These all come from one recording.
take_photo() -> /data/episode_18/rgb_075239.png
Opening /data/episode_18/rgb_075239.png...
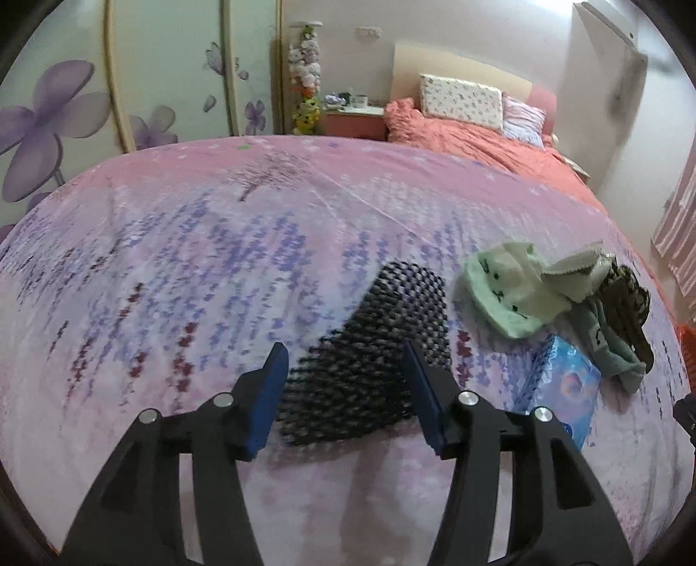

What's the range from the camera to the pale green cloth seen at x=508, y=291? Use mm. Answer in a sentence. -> The distance from the camera to the pale green cloth seen at x=508, y=291 is 169 mm.
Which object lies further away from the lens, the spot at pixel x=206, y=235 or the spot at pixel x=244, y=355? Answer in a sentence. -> As for the spot at pixel x=206, y=235 and the spot at pixel x=244, y=355, the farther away is the spot at pixel x=206, y=235.
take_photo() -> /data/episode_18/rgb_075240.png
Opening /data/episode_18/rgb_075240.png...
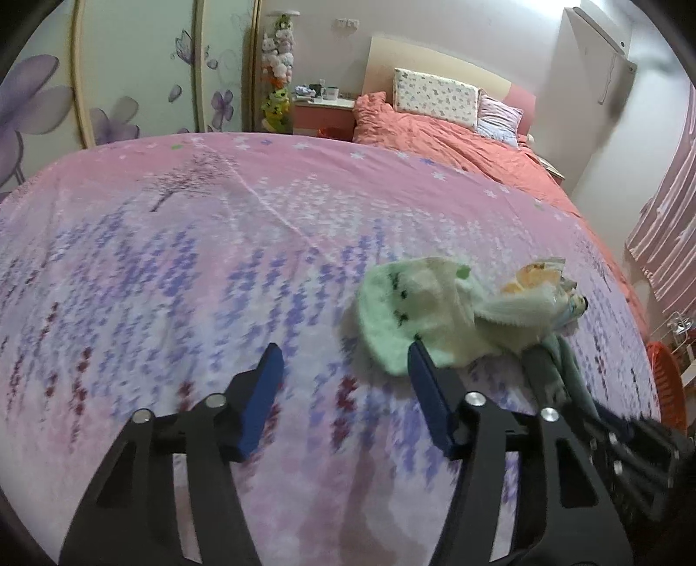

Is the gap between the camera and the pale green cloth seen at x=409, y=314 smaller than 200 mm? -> Yes.
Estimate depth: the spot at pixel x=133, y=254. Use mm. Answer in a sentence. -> In this image, the depth of the spot at pixel x=133, y=254 is roughly 165 mm.
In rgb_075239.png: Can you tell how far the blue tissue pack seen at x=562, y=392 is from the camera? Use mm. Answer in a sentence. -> The blue tissue pack seen at x=562, y=392 is at a depth of 108 mm.
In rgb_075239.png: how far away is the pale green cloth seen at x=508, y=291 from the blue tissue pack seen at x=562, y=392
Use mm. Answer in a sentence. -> A straight line from the blue tissue pack seen at x=562, y=392 to the pale green cloth seen at x=508, y=291 would be 85 mm long.
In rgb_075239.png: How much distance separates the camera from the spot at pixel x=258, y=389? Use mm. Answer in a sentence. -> The camera depth at the spot at pixel x=258, y=389 is 82 mm.
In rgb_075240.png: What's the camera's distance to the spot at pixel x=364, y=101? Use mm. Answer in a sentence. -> The range from the camera to the spot at pixel x=364, y=101 is 1455 mm.
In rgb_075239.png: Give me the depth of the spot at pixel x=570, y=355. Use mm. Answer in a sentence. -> From where the picture was taken, the spot at pixel x=570, y=355 is about 125 mm away.
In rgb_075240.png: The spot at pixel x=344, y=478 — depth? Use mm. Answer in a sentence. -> The spot at pixel x=344, y=478 appears at a camera distance of 102 mm.
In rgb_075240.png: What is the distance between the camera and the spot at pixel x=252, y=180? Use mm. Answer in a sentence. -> The spot at pixel x=252, y=180 appears at a camera distance of 248 mm.
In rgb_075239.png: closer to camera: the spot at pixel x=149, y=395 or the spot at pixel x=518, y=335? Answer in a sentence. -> Of the spot at pixel x=149, y=395 and the spot at pixel x=518, y=335, the one in front from the camera's view is the spot at pixel x=149, y=395.
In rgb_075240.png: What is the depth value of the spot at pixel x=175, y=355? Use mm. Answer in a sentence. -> The z-distance from the camera to the spot at pixel x=175, y=355 is 126 mm.
